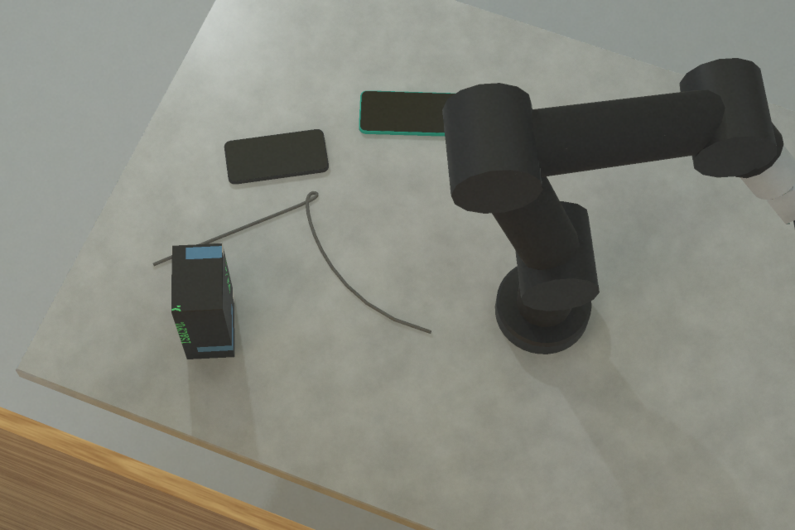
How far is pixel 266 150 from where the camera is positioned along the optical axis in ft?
6.904

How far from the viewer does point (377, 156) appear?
211.1cm

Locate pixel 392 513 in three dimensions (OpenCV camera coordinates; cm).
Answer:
(-0.7, 32.3, 188.5)

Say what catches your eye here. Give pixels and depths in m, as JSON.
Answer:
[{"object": "phone", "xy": [276, 156], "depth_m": 2.100}]

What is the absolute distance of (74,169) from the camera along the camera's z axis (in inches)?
113.57

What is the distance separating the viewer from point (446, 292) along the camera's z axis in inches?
79.50

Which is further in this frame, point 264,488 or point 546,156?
point 264,488

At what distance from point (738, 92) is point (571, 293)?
32.3 centimetres

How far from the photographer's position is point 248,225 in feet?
6.744

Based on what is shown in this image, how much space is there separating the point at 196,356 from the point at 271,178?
0.291m

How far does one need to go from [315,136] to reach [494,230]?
0.974 ft

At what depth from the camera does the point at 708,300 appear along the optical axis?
79.43 inches

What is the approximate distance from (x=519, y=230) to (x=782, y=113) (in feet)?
2.142

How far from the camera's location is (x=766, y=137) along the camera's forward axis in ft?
5.529

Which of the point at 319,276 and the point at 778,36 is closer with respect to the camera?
the point at 319,276

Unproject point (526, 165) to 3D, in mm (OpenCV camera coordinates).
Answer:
(136, -105, 1532)

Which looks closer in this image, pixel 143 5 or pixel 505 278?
pixel 505 278

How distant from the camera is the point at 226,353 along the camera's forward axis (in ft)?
6.432
